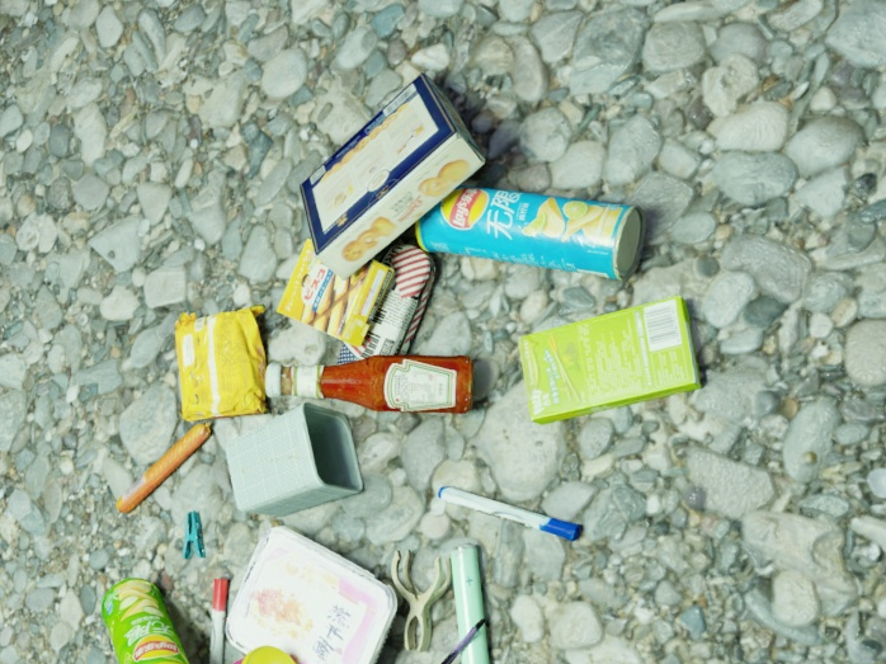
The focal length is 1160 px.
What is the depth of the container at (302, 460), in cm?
121.8
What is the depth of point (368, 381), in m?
1.127
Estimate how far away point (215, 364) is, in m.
1.286
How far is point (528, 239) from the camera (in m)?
1.087
